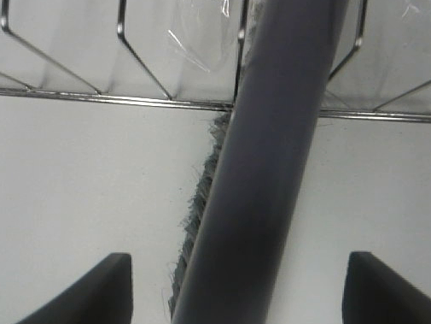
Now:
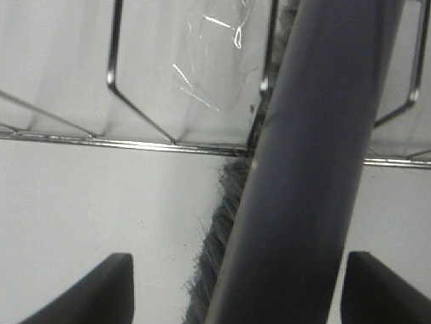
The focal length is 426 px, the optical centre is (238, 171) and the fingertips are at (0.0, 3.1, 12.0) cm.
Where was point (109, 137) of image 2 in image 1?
[113, 94]
